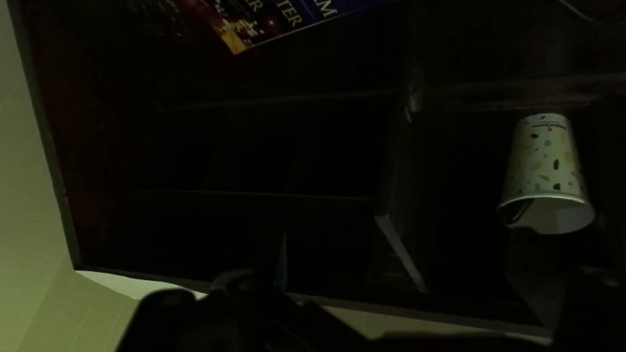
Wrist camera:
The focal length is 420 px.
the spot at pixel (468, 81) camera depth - 0.443 meters
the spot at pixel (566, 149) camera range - 0.416 meters
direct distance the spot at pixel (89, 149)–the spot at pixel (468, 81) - 0.459 meters
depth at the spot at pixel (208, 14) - 0.413 meters
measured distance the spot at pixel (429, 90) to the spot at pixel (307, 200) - 0.172 meters
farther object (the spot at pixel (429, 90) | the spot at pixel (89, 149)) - the spot at pixel (89, 149)
